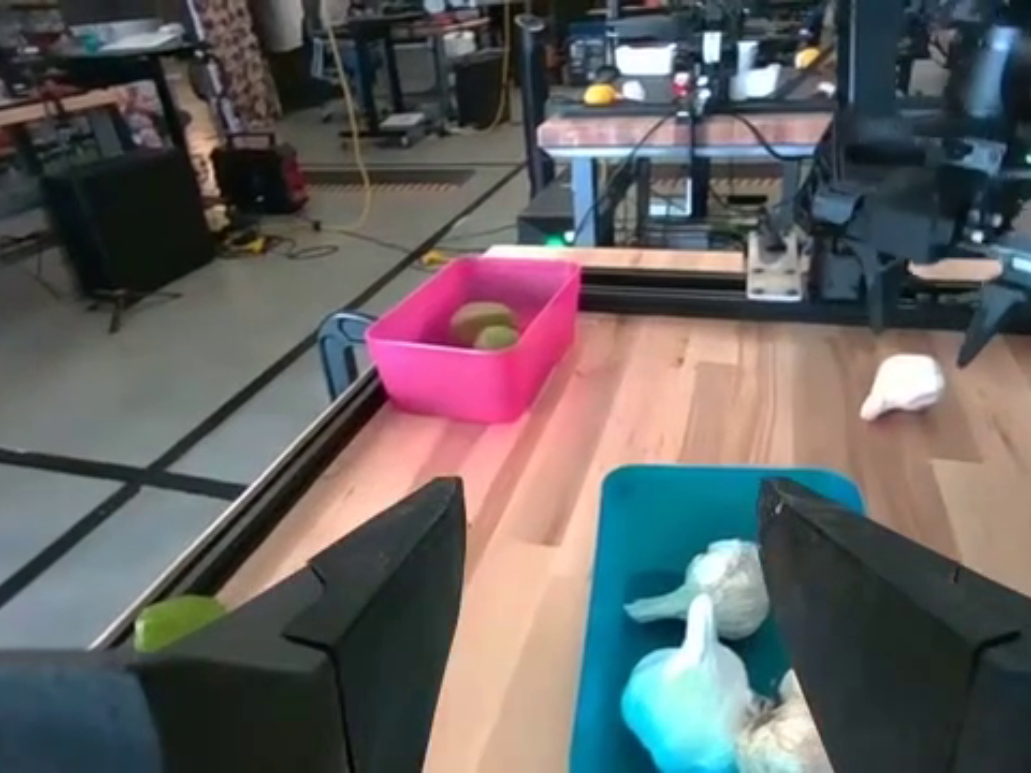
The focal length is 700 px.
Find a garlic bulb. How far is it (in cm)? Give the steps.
Location: (688, 696)
Endpoints: (631, 727), (743, 669)
Apparent size = √((743 - 631)² + (727 - 669)²) = 126 px
Actual size ≈ 5.2 cm
Depth = focal length × actual size / apparent size = 700 × 5.2 / 126 = 28.9 cm
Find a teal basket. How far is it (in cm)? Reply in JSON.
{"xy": [673, 507], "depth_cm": 37.2}
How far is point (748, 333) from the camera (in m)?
0.636
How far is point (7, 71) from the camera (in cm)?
310.5
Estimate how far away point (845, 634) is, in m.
0.080
